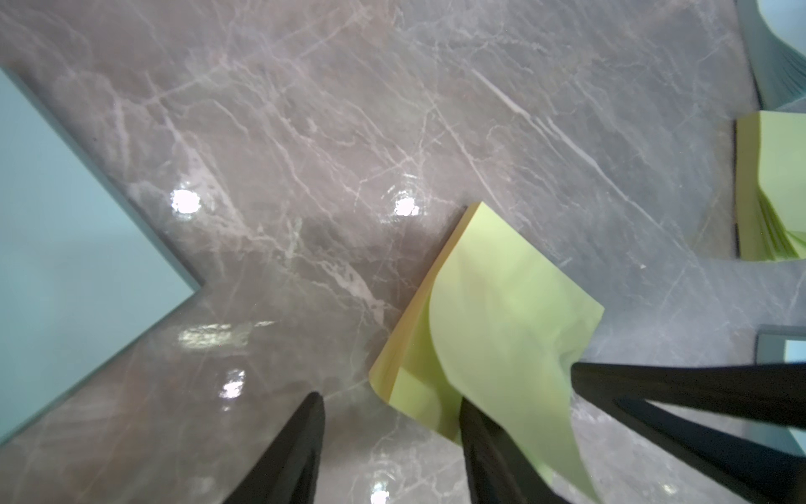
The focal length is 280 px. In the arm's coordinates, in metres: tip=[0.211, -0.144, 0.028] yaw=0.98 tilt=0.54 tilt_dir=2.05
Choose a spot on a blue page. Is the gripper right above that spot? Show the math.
Blue page: at (93, 280)
Where the gripper would land: (382, 385)
Error right in the picture: about -0.087 m
Error up in the picture: about 0.042 m
Picture right, in the arm's axes = (cos(yaw), sin(yaw)) = (cos(0.98), sin(0.98)) = (0.557, 0.830)
Picture up, in the arm's axes = (-sin(yaw), cos(yaw)) = (-0.830, 0.557)
Move = error right * picture right + error up * picture up = -0.087 * (0.557, 0.830) + 0.042 * (-0.830, 0.557) = (-0.083, -0.049) m
New position = tip + move = (0.211, -0.144) + (-0.083, -0.049) = (0.128, -0.193) m
Distance to move = sqrt((-0.083)^2 + (-0.049)^2) = 0.096 m
Lined up (within 0.02 m)? 0.096 >= 0.02, so no
